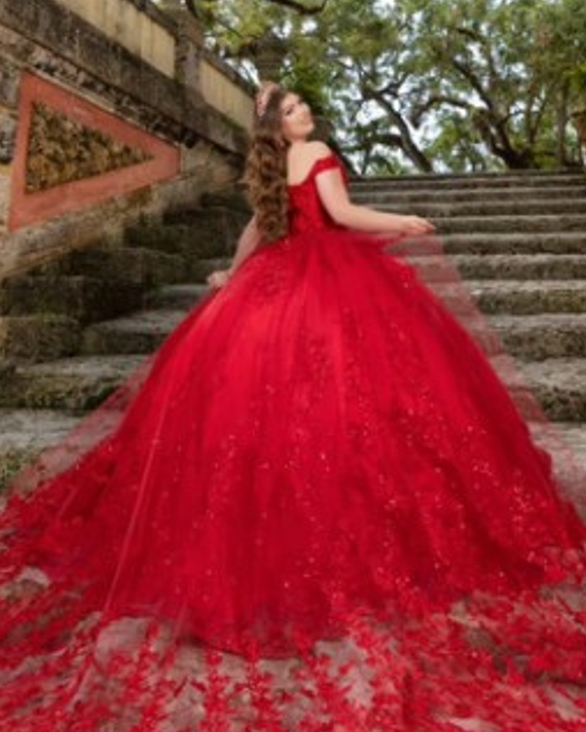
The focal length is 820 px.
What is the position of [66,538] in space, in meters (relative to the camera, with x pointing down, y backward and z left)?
(0.54, -2.49, 0.70)

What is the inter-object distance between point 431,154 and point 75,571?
840 inches

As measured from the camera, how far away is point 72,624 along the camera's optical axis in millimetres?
2132

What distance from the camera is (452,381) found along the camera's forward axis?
2.63m

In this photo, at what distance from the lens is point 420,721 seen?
1.74 m

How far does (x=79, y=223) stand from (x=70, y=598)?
3877 mm

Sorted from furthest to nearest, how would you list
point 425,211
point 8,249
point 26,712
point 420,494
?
point 425,211, point 8,249, point 420,494, point 26,712

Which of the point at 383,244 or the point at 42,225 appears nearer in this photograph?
the point at 383,244

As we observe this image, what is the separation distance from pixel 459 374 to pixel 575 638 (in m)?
0.95

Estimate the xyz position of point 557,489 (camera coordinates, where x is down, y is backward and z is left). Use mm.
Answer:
(397, -2638, -833)

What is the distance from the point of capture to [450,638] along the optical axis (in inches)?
78.0

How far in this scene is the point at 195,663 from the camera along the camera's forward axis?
1907 millimetres

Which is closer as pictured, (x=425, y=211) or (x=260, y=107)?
(x=260, y=107)

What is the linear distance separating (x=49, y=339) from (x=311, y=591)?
2.96 metres

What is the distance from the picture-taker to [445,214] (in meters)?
7.46

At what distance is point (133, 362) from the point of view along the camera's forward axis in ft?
15.1

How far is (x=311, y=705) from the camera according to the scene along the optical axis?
1.77m

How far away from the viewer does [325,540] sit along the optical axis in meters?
2.14

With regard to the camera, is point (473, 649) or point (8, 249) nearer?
point (473, 649)

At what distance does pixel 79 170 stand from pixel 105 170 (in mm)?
359

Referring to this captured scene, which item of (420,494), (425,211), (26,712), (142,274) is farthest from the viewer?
(425,211)

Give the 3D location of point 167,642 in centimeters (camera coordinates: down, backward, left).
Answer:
(65, -190, 30)

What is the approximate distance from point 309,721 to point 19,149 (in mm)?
4191
